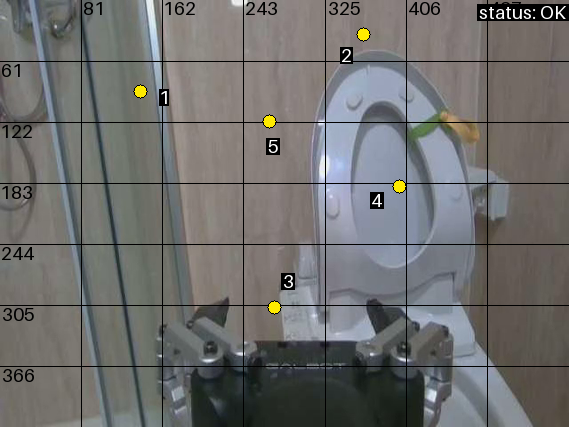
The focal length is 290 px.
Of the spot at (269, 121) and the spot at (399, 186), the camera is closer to the spot at (399, 186).
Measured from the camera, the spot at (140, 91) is 35.3 inches away.
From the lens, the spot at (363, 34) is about 37.9 inches away.
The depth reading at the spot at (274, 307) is 41.8 inches.
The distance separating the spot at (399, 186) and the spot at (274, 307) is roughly 21.9 inches.
